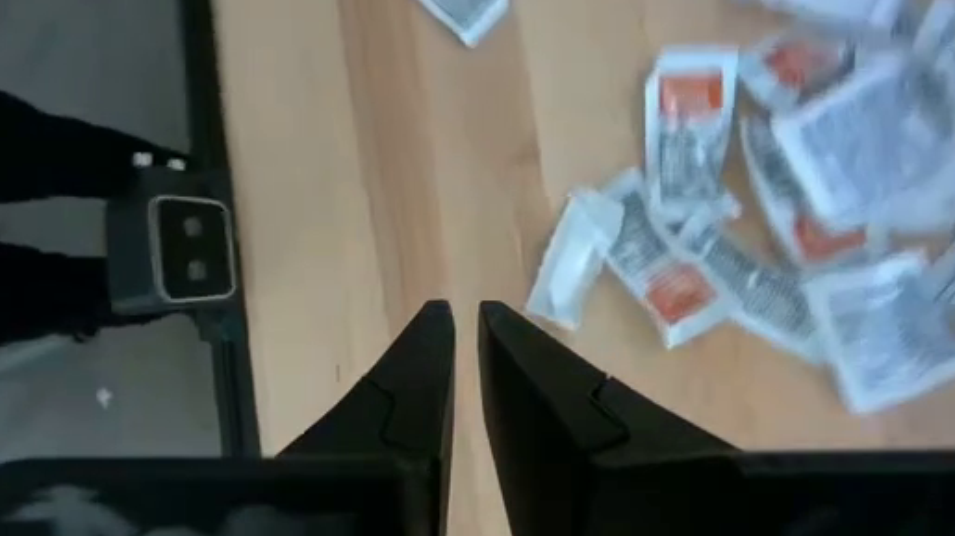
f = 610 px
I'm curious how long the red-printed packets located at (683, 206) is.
Approximately 6.8 centimeters.

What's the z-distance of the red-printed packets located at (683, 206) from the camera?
Roughly 22.3 centimeters from the viewpoint.

